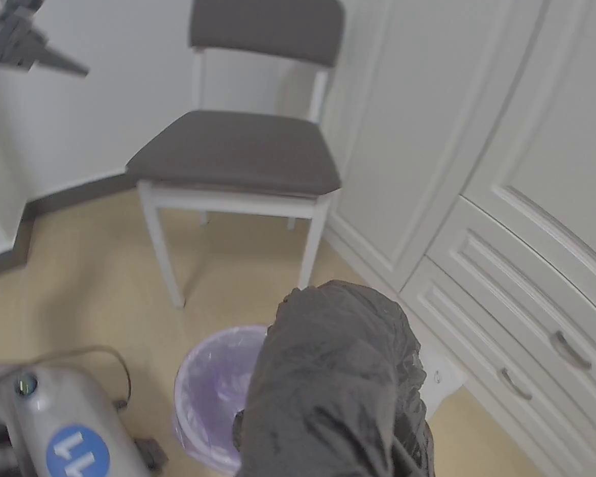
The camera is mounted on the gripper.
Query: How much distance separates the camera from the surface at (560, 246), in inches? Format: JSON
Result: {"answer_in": 13.6}
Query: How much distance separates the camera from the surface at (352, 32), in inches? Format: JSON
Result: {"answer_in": 23.4}
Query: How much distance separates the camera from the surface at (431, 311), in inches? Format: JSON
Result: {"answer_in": 25.9}
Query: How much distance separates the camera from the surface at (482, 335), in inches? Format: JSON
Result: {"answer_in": 20.9}
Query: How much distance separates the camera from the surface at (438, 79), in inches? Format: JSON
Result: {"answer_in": 18.3}
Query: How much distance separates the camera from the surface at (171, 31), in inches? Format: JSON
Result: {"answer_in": 30.8}
